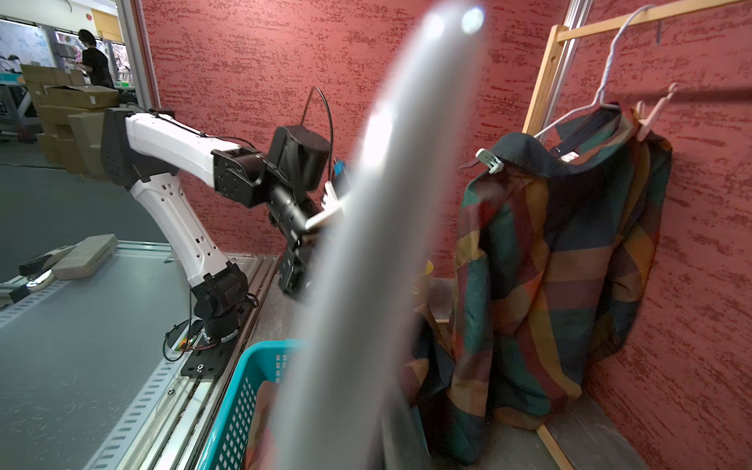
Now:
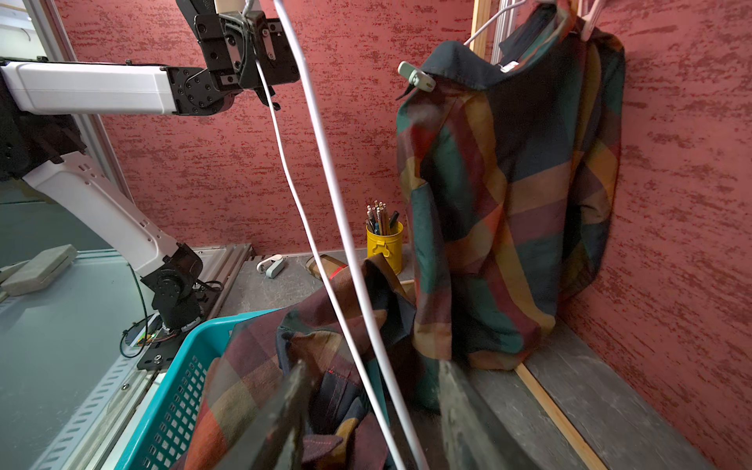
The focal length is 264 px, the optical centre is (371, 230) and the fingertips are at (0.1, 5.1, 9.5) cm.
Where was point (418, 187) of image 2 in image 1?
[478, 258]
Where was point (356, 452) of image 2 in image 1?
out of view
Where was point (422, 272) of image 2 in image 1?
[469, 332]
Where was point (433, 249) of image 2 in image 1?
[483, 315]
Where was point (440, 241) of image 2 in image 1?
[489, 306]
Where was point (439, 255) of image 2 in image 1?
[487, 320]
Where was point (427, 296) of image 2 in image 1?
[470, 355]
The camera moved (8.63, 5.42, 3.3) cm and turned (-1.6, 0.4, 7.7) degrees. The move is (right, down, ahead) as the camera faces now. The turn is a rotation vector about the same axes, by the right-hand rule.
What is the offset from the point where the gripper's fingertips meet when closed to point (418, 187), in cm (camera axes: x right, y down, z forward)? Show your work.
In image 1: (478, 258)
Lens distortion: small
Without the rotation = (478, 258) rotated by (1.6, -0.4, -7.7) degrees = (478, 236)
Shift in x = 478 − 418 = 60 px
Pixels from centre = 478 − 371 = 107 px
Depth = (focal length × move right − pixels from centre × move ahead) / shift = (264 × 8.63 − 107 × 3.3) / 60 = (2278.32 − 353.1) / 60 = 1925.22 / 60 = 32.1 cm
Right of the camera ≈ 5.7 cm
Down from the camera ≈ -4.9 cm
From the fingertips = (right, down, depth) − fingertips = (5.7, -4.9, 32.1) − (0.1, 5.1, 9.5) = (5.6, -10.0, 22.6) cm
Between the fingers? no
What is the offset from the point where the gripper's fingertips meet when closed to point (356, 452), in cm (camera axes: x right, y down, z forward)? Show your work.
In image 1: out of view, so can't triangulate
Depth by eye ≈ 21.3 cm
Right of the camera ≈ -1.2 cm
Down from the camera ≈ 16.8 cm
From the fingertips = (right, down, depth) − fingertips = (-1.2, 16.8, 21.3) − (0.1, 5.1, 9.5) = (-1.3, 11.7, 11.8) cm
Between the fingers? no
